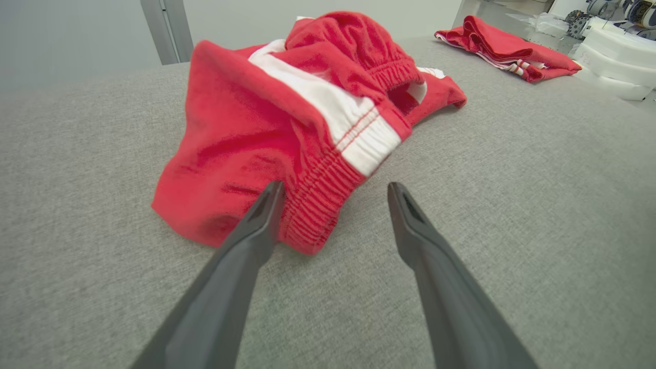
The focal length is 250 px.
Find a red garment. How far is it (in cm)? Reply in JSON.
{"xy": [304, 108], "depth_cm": 9.7}
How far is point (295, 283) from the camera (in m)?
0.115
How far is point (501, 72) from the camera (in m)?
0.341
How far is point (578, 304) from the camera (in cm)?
12.9
